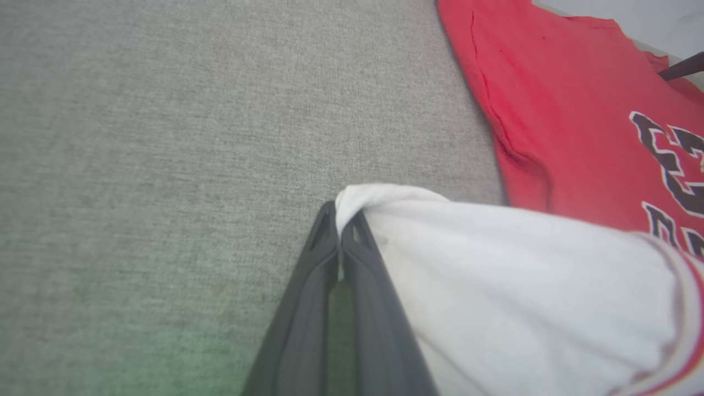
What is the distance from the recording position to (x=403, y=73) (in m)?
0.152

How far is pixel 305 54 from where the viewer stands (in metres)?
0.144

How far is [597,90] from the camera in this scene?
0.196 meters

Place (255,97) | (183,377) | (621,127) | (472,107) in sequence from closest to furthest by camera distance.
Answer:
(183,377) < (255,97) < (472,107) < (621,127)

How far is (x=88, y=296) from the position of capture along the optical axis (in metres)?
0.077

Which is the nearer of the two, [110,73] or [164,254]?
[164,254]

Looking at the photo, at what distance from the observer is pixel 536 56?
0.649 feet

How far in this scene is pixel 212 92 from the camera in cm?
11.9

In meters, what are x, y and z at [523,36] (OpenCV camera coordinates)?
(0.140, -0.123, 0.211)

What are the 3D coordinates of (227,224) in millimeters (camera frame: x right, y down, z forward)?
(-44, 13, 95)

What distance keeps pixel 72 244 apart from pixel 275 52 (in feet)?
0.385

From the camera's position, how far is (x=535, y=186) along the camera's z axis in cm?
13.3

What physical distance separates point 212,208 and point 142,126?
0.047 meters

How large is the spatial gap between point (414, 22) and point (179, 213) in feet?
0.613

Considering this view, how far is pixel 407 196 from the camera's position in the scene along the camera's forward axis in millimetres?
110

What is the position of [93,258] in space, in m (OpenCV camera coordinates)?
(-0.082, 0.022, 0.082)

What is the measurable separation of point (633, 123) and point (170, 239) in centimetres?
29.3

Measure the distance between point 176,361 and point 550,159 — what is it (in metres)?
0.185

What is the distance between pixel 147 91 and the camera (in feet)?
0.370

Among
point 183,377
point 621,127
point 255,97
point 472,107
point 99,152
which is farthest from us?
point 621,127

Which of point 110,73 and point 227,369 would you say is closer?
point 227,369

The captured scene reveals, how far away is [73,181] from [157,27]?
0.298ft

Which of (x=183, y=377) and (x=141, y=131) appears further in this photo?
(x=141, y=131)
